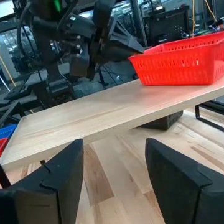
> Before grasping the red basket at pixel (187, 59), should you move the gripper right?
Yes.
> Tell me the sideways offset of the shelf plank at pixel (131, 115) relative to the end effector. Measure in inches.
Right: 1.3 inches.
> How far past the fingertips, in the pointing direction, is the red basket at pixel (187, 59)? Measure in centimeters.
About 21.1 centimeters.
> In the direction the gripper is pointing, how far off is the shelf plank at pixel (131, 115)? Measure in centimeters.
About 15.5 centimeters.
